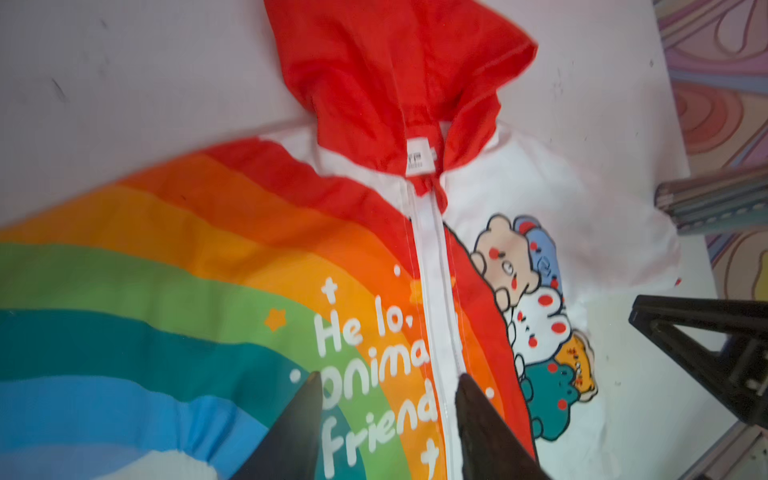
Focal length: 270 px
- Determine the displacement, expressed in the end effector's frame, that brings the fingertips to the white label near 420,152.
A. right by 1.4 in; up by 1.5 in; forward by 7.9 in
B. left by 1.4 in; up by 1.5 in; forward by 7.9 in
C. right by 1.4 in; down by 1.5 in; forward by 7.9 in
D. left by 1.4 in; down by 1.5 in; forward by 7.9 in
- A
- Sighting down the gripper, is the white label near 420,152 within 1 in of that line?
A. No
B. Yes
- A
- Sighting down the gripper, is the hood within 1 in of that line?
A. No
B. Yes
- A
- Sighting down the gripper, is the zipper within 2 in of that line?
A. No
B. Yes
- A
